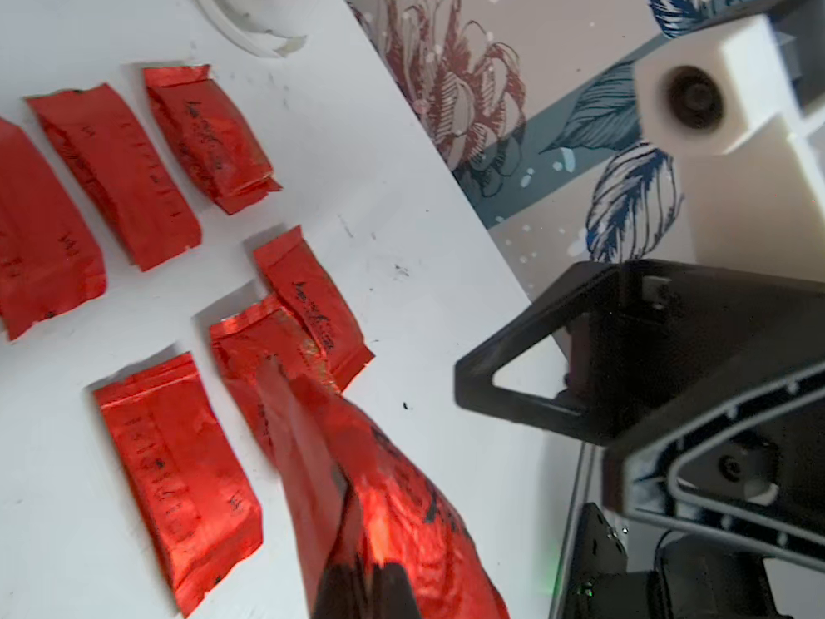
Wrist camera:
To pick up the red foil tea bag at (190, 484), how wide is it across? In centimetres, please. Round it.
Best guess: 5 cm.
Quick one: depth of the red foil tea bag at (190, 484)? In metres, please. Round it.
It's 0.27 m away.
